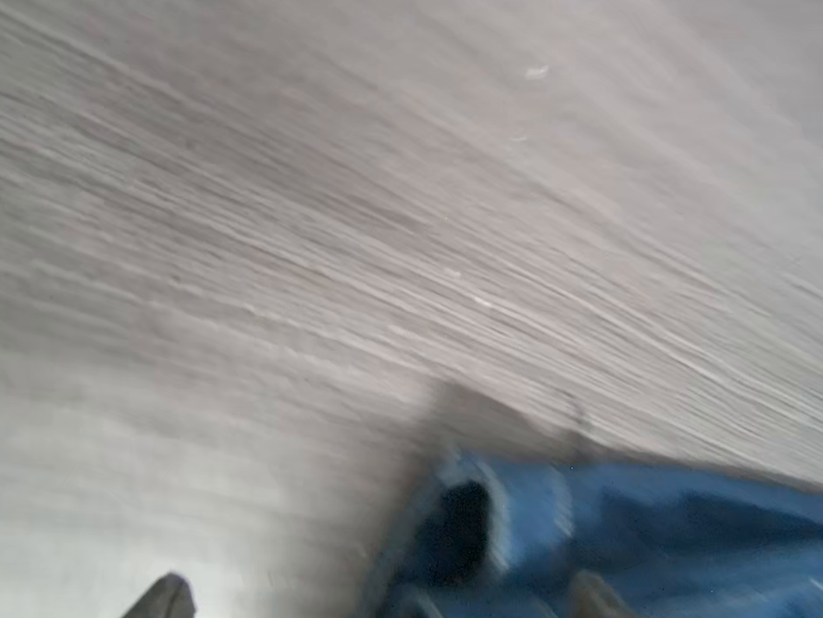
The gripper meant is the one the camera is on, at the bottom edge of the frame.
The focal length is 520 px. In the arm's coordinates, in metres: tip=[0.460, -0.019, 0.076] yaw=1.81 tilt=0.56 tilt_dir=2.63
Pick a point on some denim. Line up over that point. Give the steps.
Denim: at (738, 594)
Spot straight below the gripper: (279, 487)
Error right in the image ≈ 0.179 m
Error up in the image ≈ -0.061 m
Image right, in the arm's axes = (cos(yaw), sin(yaw)) = (cos(1.81), sin(1.81)) = (-0.237, 0.972)
Image up, in the arm's axes = (-sin(yaw), cos(yaw)) = (-0.972, -0.237)
Move = error right × image right + error up × image up = 0.179 × (-0.237, 0.972) + (-0.061) × (-0.972, -0.237) = (0.017, 0.188) m
Goal = tip + move = (0.460, -0.019) + (0.017, 0.188) = (0.477, 0.169) m
Length of the move = √(0.017² + 0.188²) = 0.189 m
Lined up before moving (within 0.02 m)? 0.189 ≥ 0.02, so no
